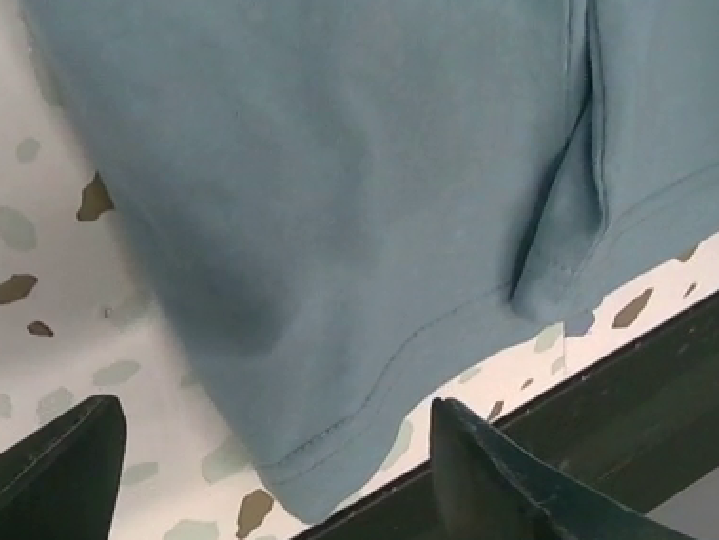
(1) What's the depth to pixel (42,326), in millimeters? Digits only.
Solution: 164
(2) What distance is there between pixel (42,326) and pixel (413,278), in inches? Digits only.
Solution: 3.9
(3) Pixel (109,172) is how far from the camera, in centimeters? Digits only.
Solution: 15.4
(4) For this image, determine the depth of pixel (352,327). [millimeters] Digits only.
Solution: 208
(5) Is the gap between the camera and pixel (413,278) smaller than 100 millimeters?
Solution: no
